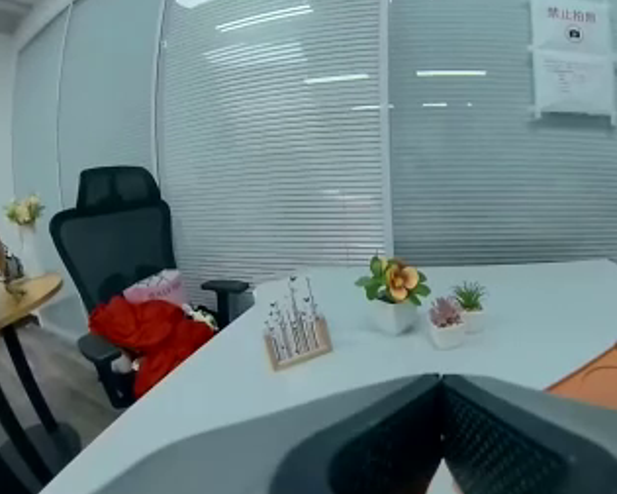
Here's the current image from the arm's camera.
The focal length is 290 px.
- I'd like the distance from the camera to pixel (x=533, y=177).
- Measured from the camera, pixel (x=533, y=177) is 76.4 cm away.
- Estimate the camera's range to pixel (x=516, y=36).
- Measured from the camera, pixel (x=516, y=36) is 67.4 cm away.
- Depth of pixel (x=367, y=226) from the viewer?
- Seen from the camera, pixel (x=367, y=226) lies at a depth of 105.2 cm.
